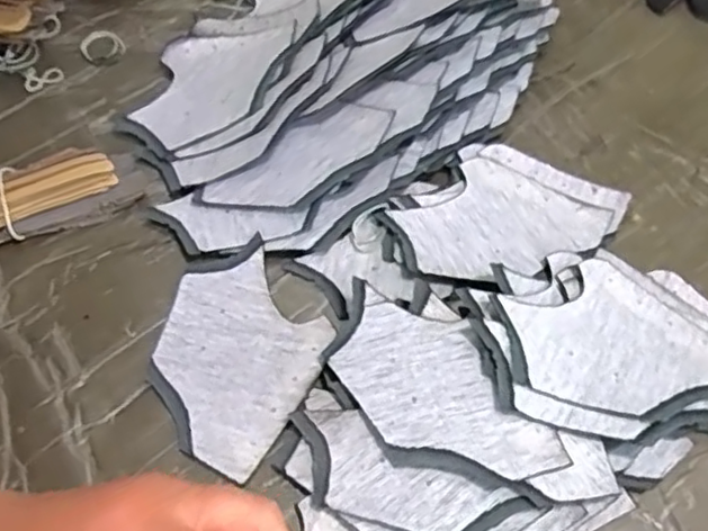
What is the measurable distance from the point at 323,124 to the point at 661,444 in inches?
11.27

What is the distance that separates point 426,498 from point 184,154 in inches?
10.98

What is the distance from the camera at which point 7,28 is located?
50.7 cm

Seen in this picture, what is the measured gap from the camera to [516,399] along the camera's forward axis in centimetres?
37.6

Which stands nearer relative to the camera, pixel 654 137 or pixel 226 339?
pixel 226 339

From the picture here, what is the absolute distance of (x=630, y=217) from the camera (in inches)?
18.91

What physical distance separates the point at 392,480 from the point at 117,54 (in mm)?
389

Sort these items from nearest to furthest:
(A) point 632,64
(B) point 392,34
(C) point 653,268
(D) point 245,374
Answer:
(D) point 245,374 < (C) point 653,268 < (B) point 392,34 < (A) point 632,64

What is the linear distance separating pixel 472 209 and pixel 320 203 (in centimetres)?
10.2

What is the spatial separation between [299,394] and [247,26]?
0.989ft

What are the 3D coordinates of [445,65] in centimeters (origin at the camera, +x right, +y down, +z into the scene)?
(6.3, -13.8, 48.9)

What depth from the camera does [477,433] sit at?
370 mm

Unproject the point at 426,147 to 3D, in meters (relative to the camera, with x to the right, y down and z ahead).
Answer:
(0.050, -0.081, 0.487)

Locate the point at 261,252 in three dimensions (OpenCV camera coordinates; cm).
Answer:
(-5.9, -0.8, 45.0)

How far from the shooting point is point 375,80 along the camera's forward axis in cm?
48.5

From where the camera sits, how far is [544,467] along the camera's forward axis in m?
0.359

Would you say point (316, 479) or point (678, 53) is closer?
point (316, 479)

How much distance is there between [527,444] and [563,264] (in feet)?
0.408

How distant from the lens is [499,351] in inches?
15.27

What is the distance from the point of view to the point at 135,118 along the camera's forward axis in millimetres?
505

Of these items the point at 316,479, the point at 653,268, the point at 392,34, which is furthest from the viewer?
the point at 392,34

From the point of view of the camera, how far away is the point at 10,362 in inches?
16.11

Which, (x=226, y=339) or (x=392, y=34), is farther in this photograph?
(x=392, y=34)
